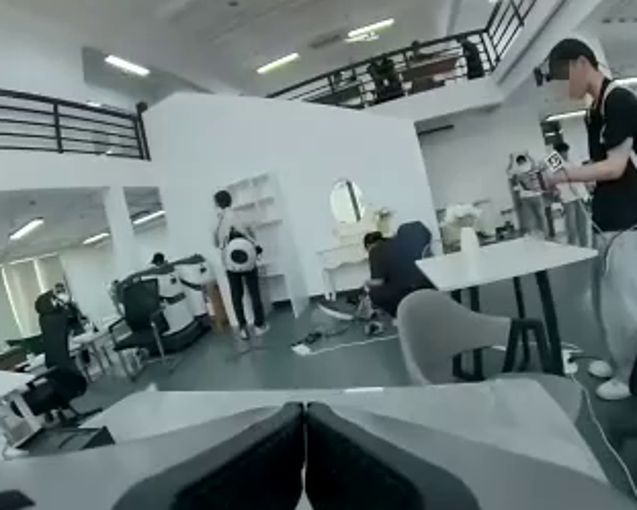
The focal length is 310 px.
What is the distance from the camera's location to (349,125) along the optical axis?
12.359 ft

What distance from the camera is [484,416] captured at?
47.9 centimetres

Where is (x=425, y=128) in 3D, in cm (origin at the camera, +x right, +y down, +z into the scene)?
(208.0, -246.6, 562.4)

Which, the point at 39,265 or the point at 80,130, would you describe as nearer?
the point at 80,130

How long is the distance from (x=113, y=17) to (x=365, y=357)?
666.3 centimetres

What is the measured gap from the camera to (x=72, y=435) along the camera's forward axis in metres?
0.553

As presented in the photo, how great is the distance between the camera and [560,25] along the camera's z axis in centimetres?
223.8

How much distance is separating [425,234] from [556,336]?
2442 millimetres

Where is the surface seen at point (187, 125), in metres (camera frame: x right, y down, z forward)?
(-1.983, -1.970, 4.276)

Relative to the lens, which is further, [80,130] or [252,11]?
[252,11]

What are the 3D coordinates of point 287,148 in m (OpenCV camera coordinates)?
(-0.403, -1.421, 3.978)

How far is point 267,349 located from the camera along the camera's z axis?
9.871 feet

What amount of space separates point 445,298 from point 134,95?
26.031ft

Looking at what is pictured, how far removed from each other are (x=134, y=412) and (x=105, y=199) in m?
4.134

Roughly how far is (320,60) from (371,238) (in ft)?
22.204

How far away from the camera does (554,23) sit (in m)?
2.306

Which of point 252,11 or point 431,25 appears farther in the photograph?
point 431,25

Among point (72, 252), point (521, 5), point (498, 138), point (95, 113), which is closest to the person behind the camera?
point (521, 5)

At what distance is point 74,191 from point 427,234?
4.573 meters

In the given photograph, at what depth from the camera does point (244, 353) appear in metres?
3.026

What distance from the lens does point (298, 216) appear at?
410.4 cm

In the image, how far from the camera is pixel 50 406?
1.661 metres

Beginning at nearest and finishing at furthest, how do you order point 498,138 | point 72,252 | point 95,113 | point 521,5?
point 521,5, point 95,113, point 498,138, point 72,252
